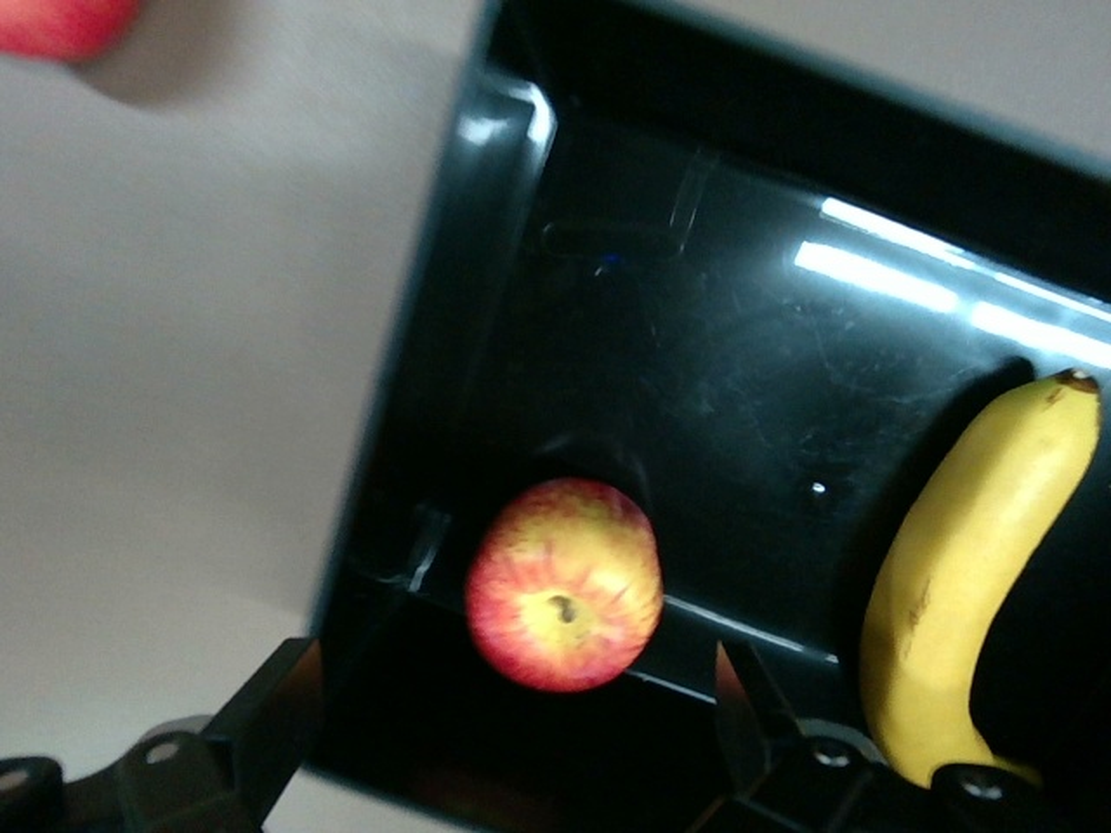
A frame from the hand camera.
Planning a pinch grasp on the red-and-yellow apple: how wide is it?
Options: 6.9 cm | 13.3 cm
6.9 cm
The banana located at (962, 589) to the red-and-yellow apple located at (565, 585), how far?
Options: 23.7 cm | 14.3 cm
14.3 cm
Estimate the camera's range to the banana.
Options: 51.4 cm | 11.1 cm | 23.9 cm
23.9 cm
